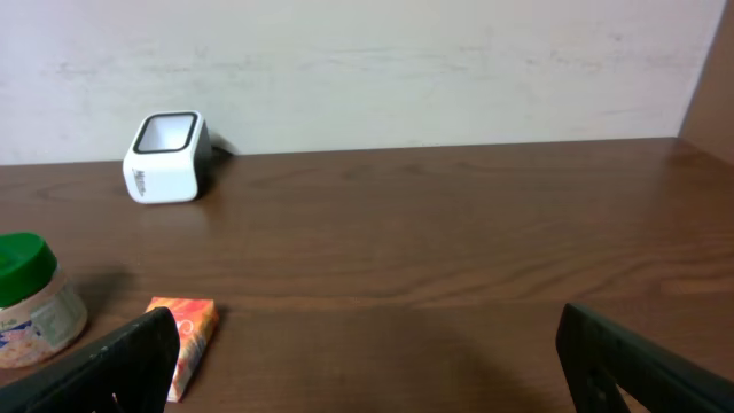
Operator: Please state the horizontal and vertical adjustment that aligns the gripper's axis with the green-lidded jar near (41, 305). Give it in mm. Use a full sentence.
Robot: To line the gripper up with the green-lidded jar near (41, 305) in its own frame, it should move 231 mm left and 104 mm down.
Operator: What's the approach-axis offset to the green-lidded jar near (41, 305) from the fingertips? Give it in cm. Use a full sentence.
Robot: The green-lidded jar near (41, 305) lies ahead of the gripper tips, along the gripper axis, by 13.7 cm.
